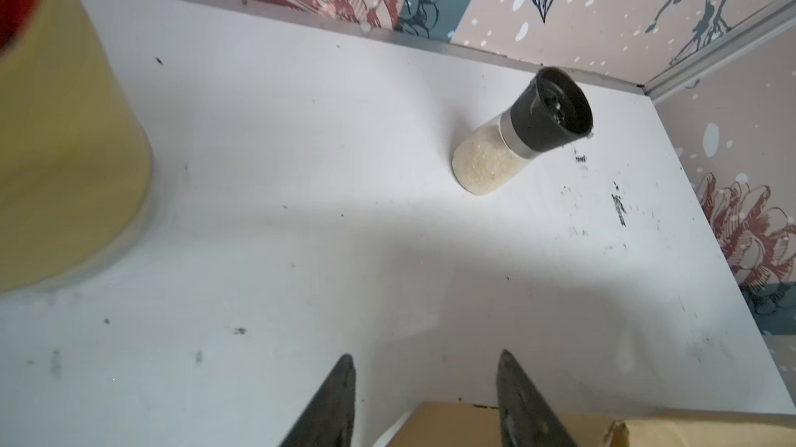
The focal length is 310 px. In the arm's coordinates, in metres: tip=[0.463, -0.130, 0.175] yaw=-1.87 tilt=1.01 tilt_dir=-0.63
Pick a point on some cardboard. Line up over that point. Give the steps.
Cardboard: at (641, 440)
Spot straight below the gripper: (320, 362)
Gap right in the picture ~ 0.095 m
Gap up in the picture ~ -0.025 m
Picture right, in the arm's axes = (cos(yaw), sin(yaw)) = (cos(-1.87), sin(-1.87)) = (-0.295, -0.956)
Picture up, in the arm's axes = (-sin(yaw), cos(yaw)) = (0.956, -0.295)
Move = gap right * picture right + gap up * picture up = 0.095 * (-0.295, -0.956) + (-0.025) * (0.956, -0.295) = (-0.052, -0.083) m
Goal = tip + move = (0.463, -0.130) + (-0.052, -0.083) = (0.411, -0.213) m
Distance to move = sqrt((-0.052)**2 + (-0.083)**2) = 0.098 m
Lined up already (within 0.02 m)? 0.098 >= 0.02, so no
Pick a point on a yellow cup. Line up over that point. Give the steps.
Yellow cup: at (70, 148)
Spot straight below the gripper: (320, 362)
Gap right in the picture ~ -0.115 m
Gap up in the picture ~ 0.064 m
Picture right, in the arm's axes = (cos(yaw), sin(yaw)) = (cos(-1.87), sin(-1.87)) = (-0.295, -0.956)
Picture up, in the arm's axes = (-sin(yaw), cos(yaw)) = (0.956, -0.295)
Move = gap right * picture right + gap up * picture up = -0.115 * (-0.295, -0.956) + 0.064 * (0.956, -0.295) = (0.095, 0.091) m
Goal = tip + move = (0.463, -0.130) + (0.095, 0.091) = (0.558, -0.039) m
Distance to move = sqrt(0.095**2 + 0.091**2) = 0.132 m
Lined up already (within 0.02 m)? 0.132 >= 0.02, so no
